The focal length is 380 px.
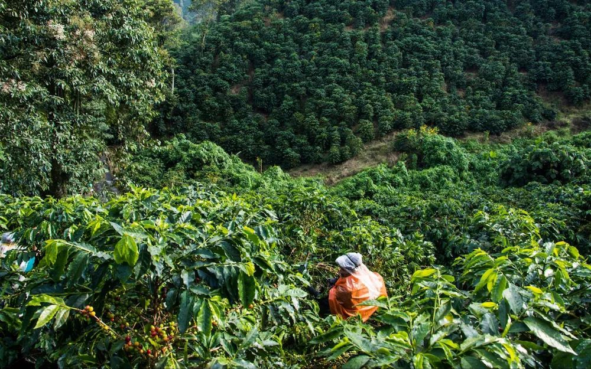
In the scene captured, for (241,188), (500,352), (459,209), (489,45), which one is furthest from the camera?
(489,45)

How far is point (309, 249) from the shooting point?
377 cm

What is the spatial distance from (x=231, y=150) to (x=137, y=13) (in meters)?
9.01

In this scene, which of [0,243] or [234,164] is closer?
[0,243]

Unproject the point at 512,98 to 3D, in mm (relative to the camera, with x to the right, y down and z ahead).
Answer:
(10393, -4129, 17984)

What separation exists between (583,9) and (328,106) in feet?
51.8

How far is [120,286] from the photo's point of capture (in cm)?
161

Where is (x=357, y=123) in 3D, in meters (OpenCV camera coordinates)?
(2.98, -2.91, 17.95)

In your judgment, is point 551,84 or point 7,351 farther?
point 551,84

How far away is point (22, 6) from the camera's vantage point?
7020 millimetres

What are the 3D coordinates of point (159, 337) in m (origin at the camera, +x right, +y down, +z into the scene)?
(-0.56, 0.63, 1.55)

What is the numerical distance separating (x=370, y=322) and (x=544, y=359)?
198 cm

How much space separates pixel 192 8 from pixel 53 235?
91.0 ft

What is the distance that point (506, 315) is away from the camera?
1363 millimetres

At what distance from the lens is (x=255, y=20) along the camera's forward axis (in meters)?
23.2

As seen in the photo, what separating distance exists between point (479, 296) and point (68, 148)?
8214 mm

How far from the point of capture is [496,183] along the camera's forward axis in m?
12.3

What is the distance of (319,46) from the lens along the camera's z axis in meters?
21.2

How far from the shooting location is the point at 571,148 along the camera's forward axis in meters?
10.6

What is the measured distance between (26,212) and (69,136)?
16.7 ft

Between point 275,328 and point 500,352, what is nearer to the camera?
point 500,352

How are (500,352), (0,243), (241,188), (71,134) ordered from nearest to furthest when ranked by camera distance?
(500,352) < (0,243) < (71,134) < (241,188)

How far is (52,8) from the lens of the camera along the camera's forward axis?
286 inches
